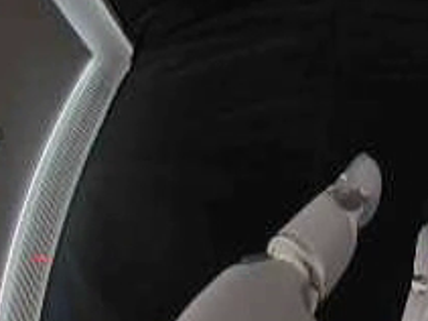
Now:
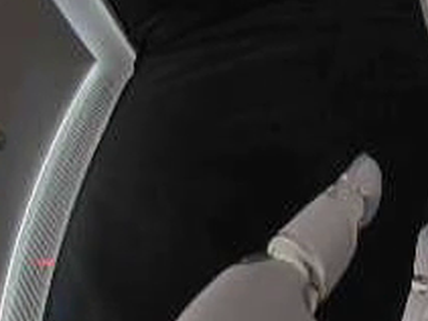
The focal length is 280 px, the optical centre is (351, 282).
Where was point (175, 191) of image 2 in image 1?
[172, 188]
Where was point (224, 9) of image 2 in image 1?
[221, 3]
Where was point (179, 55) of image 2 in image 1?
[176, 51]
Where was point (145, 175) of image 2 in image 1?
[142, 172]
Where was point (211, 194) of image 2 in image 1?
[209, 190]
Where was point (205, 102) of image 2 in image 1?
[202, 98]
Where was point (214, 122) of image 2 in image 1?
[211, 118]
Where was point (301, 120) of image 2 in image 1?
[298, 116]
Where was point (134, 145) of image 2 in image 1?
[131, 141]
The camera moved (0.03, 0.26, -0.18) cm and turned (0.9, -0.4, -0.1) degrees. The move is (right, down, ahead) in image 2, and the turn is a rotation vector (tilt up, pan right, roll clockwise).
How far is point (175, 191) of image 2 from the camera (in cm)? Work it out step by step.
Match in image 1: (172, 188)
Lens distortion: too large to triangulate
Depth ≈ 79.5 cm
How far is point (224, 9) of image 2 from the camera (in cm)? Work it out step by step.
Match in image 1: (221, 3)
Lens distortion: too large to triangulate
Depth ≈ 104.1 cm
